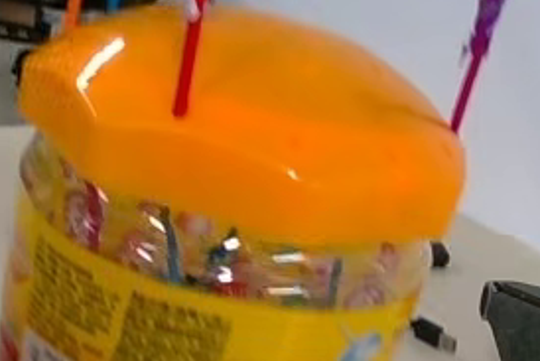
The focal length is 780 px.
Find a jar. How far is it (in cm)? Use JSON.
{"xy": [219, 267], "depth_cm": 20.7}
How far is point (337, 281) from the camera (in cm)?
21.2
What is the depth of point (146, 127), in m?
0.198
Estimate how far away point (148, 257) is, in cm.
21.0
